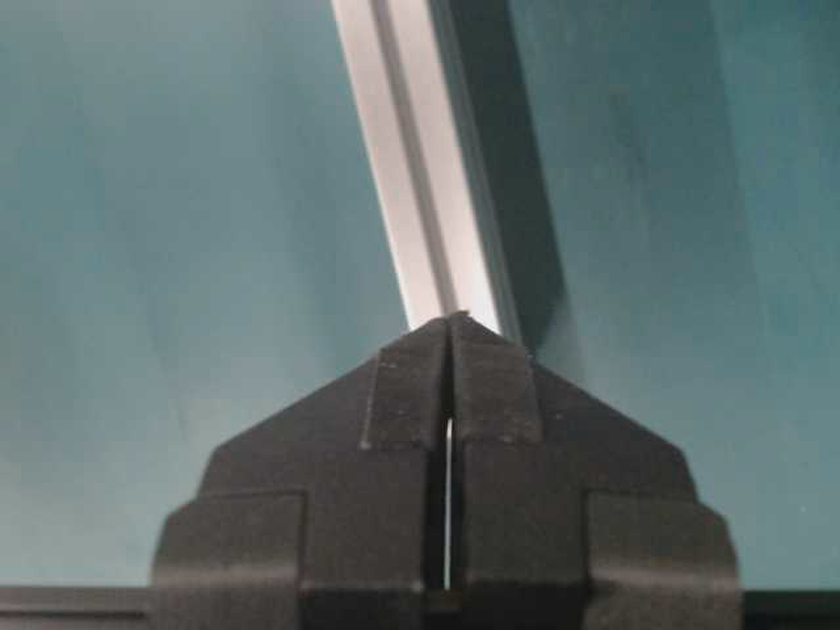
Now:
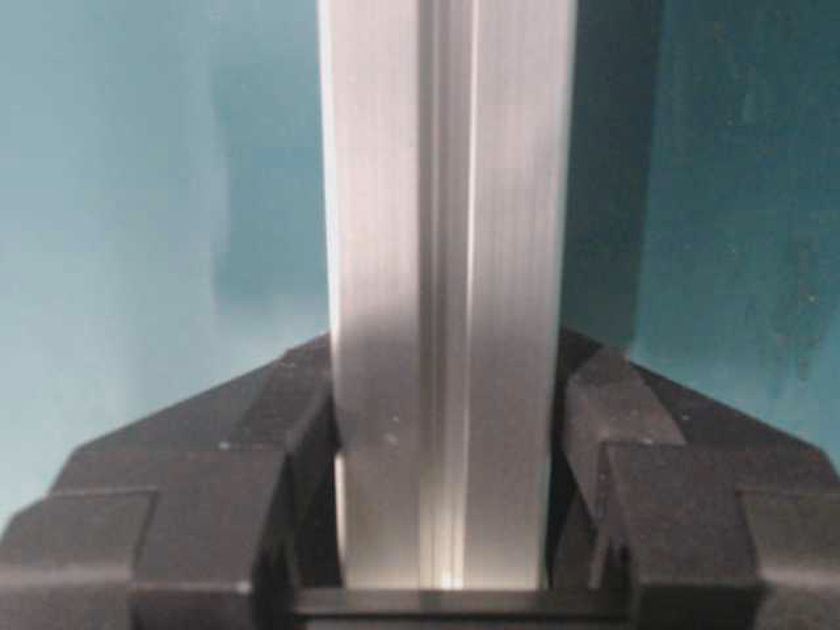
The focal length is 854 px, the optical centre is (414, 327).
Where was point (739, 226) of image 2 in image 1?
[574, 89]
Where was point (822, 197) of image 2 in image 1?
[611, 63]
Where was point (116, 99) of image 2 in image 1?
[262, 100]
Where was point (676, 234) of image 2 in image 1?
[544, 101]
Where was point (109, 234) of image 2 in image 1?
[268, 168]
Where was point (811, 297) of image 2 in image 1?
[624, 117]
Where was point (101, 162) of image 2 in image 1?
[259, 133]
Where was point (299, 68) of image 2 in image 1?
[343, 64]
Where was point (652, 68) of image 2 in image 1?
[508, 22]
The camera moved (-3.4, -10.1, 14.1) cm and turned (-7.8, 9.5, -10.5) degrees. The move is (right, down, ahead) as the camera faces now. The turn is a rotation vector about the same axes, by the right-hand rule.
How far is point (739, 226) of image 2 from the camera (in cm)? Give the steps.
Same point in image 1: (574, 89)
Lens distortion: small
With the camera's turn undone = (574, 89) rotated by (7.8, -9.5, 10.5) degrees = (487, -13)
Shift in x = 487 - 739 = -252 px
Pixels from centre = 487 - 414 = 73 px
Depth = (focal length * move right - pixels from centre * move ahead) / shift = (854 * (-3.4) - 73 * 14.1) / (-252) = (-2903.6 - 1029.3) / (-252) = -3932.9 / (-252) = 15.6 cm
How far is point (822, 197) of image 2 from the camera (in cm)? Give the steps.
Same point in image 1: (611, 63)
Lens distortion: small
With the camera's turn undone = (611, 63) rotated by (7.8, -9.5, 10.5) degrees = (529, -31)
Shift in x = 529 - 822 = -293 px
Pixels from centre = 529 - 414 = 115 px
Depth = (focal length * move right - pixels from centre * move ahead) / shift = (854 * (-3.4) - 115 * 14.1) / (-293) = (-2903.6 - 1621.5) / (-293) = -4525.1 / (-293) = 15.4 cm
